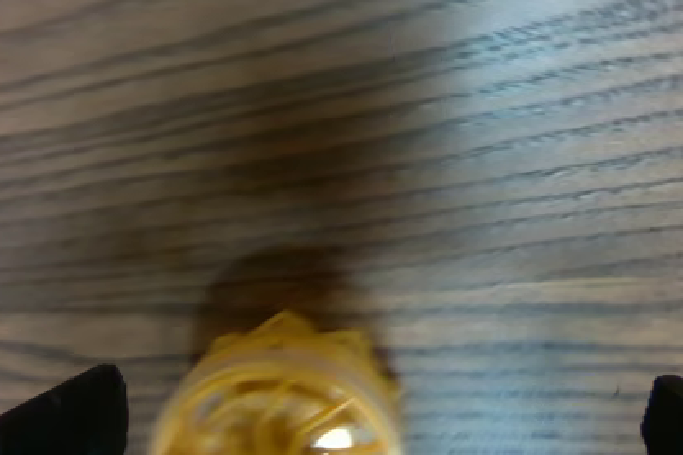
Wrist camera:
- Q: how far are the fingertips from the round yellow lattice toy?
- 23 millimetres
